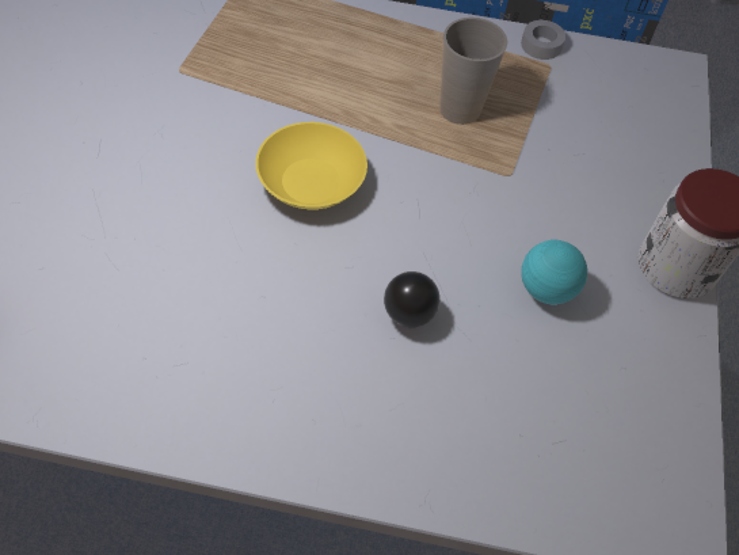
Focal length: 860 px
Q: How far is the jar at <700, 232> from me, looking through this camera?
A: 84.6 cm
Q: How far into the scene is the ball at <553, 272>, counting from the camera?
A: 86.5 cm
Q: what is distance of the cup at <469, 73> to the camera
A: 97.0 cm
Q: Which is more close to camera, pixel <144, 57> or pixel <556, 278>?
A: pixel <556, 278>
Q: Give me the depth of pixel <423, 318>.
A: 85.3 cm
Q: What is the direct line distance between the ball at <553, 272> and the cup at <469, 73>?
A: 25.5 cm
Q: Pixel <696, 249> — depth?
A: 85.9 cm
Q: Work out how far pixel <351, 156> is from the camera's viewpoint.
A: 98.3 cm
